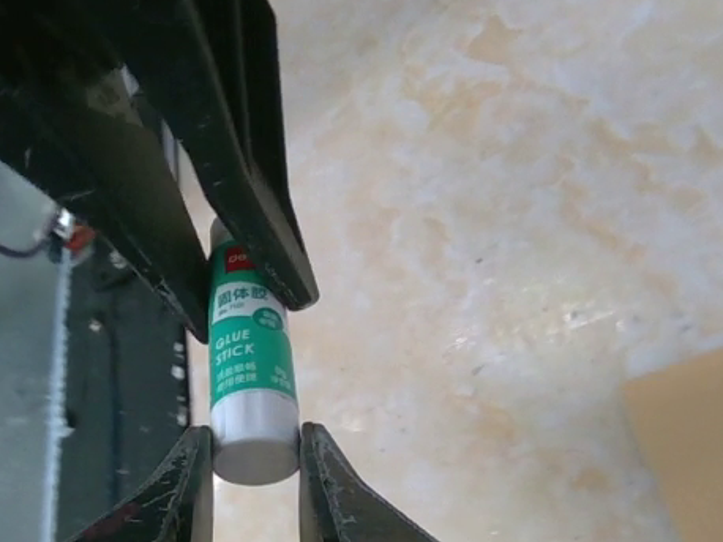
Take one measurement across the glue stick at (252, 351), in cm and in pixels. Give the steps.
Physical span ≈ 1.7 cm
Endpoints: (210, 353), (289, 350)
Span in pixels = √((289 - 210)² + (353 - 350)²) = 79 px
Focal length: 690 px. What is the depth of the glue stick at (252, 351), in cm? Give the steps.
Depth = focal length × physical span / span in pixels = 690 × 1.7 / 79 = 14.8 cm
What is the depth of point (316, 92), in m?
0.474
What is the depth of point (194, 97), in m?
0.129
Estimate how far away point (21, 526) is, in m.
0.479
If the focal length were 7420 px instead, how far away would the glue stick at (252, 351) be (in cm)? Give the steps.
Depth = focal length × physical span / span in pixels = 7420 × 1.7 / 79 = 159.7 cm
